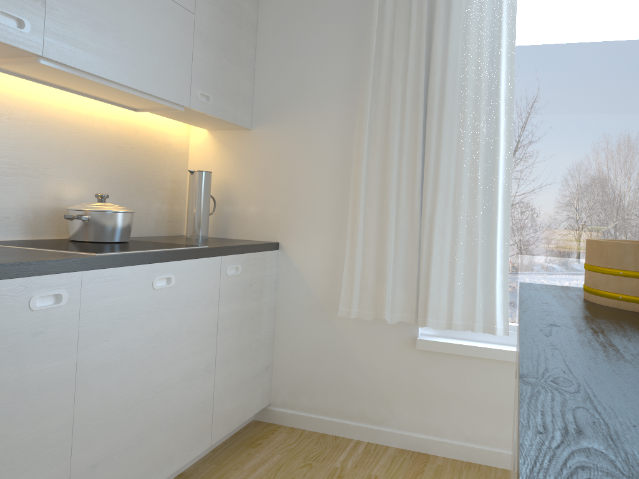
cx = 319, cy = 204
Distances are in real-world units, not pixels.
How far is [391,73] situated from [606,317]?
6.14 ft

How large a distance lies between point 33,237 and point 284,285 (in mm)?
1233

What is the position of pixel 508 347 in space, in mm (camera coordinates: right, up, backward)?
(868, -656, -2541)

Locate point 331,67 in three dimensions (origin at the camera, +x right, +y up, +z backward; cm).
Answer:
(6, 71, -286)

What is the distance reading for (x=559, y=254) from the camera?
2.55 meters

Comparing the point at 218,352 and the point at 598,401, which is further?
the point at 218,352

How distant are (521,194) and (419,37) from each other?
2.93 ft

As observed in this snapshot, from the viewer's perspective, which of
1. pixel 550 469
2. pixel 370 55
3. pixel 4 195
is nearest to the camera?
pixel 550 469

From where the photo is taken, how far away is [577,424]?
18.0 inches

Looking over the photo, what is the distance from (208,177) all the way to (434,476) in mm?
1771

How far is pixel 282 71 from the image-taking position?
2.96m

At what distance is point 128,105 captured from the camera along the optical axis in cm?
242

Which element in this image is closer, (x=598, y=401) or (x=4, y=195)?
(x=598, y=401)

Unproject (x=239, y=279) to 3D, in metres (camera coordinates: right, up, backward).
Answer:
(-0.36, -0.34, -2.53)

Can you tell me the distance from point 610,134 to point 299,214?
152cm

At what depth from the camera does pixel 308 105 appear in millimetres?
2898

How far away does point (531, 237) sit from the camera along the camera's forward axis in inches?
102

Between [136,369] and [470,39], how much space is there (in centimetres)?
198

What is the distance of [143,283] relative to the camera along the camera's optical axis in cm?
188

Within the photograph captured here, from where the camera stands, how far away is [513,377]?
98.9 inches

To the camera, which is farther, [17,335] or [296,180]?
[296,180]

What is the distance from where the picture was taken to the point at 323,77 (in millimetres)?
2874

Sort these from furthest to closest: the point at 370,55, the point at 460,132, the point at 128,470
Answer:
the point at 370,55, the point at 460,132, the point at 128,470
